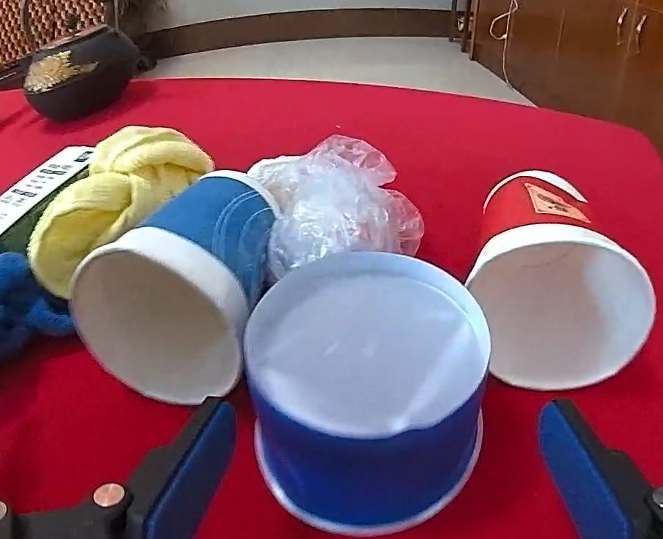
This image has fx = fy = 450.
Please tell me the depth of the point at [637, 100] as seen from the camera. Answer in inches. About 39.8 in
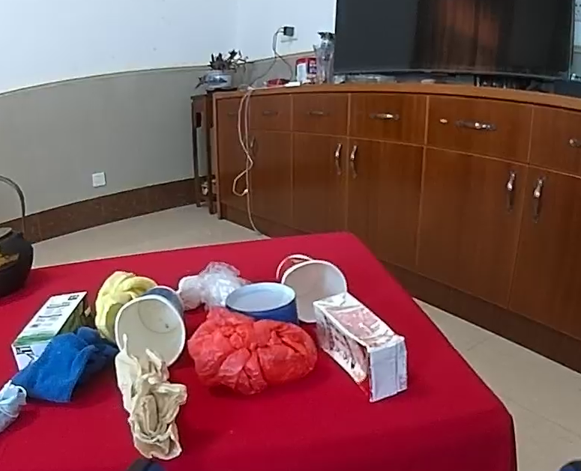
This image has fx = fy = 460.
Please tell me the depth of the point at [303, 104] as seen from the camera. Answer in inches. About 75.9 in
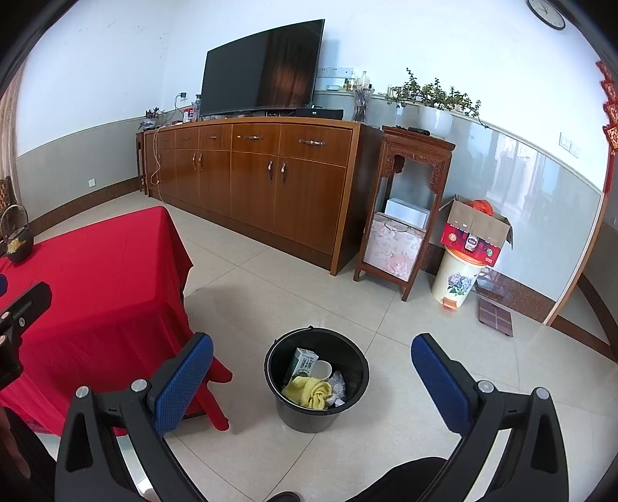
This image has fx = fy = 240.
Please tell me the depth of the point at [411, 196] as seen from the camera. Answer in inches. About 49.3 in
